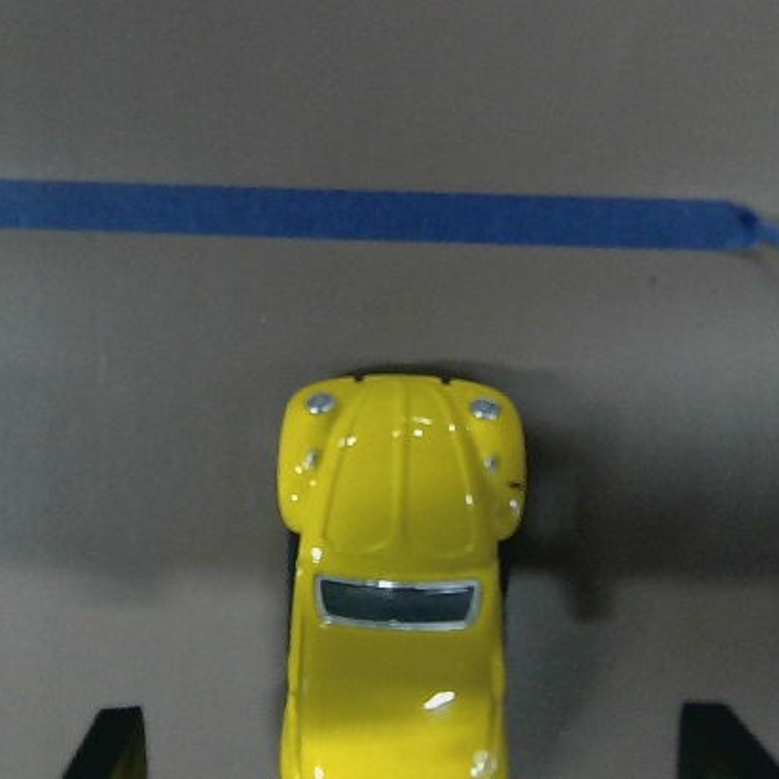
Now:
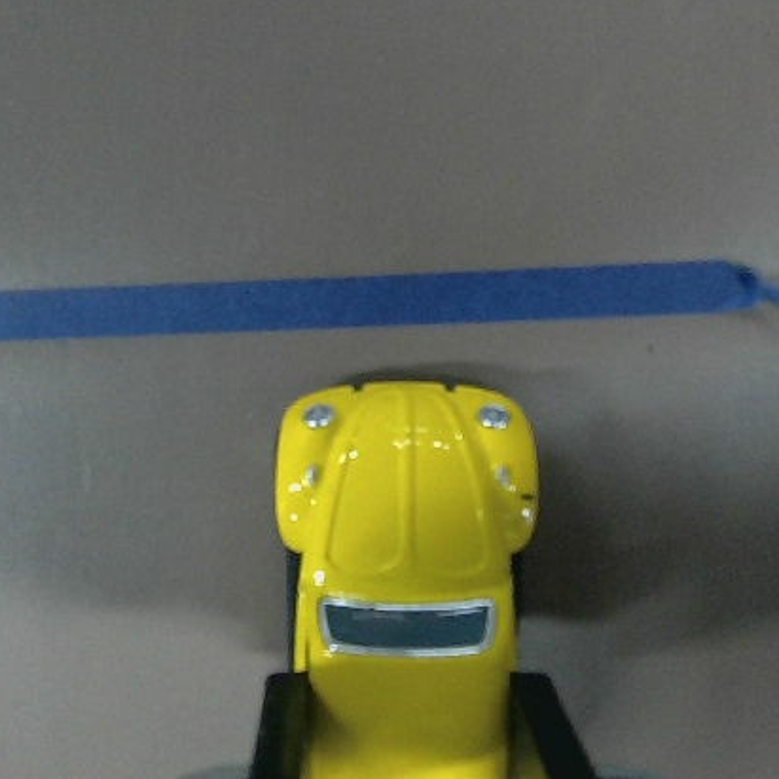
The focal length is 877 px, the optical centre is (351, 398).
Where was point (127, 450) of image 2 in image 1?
[145, 345]
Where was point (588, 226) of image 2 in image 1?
[603, 158]
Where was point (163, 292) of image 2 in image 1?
[192, 193]
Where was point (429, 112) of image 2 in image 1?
[460, 37]
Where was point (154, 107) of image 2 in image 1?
[197, 11]
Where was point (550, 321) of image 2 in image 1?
[560, 247]
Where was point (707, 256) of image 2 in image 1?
[714, 196]
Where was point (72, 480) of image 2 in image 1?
[89, 371]
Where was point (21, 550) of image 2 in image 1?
[34, 436]
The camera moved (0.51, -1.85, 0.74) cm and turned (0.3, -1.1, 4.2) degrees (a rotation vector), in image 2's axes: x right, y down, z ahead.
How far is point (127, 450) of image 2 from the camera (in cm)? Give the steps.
In image 1: (145, 345)
Lens distortion: small
Corrected for the turn = (145, 345) rotated by (-0.3, 1.1, -4.2) degrees = (160, 364)
Shift in y = 364 - 450 = -86 px
Pixels from centre = 364 - 398 = -34 px
Depth = (focal length * move down - pixels from centre * move ahead) / shift = (877 * (-1.85) - (-34) * 0.74) / (-86) = (-1622.45 - (-25.16)) / (-86) = -1597.29 / (-86) = 18.6 cm
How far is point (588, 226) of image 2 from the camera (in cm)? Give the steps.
In image 1: (603, 158)
Lens distortion: small
Corrected for the turn = (603, 158) rotated by (-0.3, 1.1, -4.2) degrees = (603, 143)
Shift in y = 143 - 226 = -83 px
Pixels from centre = 143 - 398 = -255 px
Depth = (focal length * move down - pixels from centre * move ahead) / shift = (877 * (-1.85) - (-255) * 0.74) / (-83) = (-1622.45 - (-188.7)) / (-83) = -1433.75 / (-83) = 17.3 cm
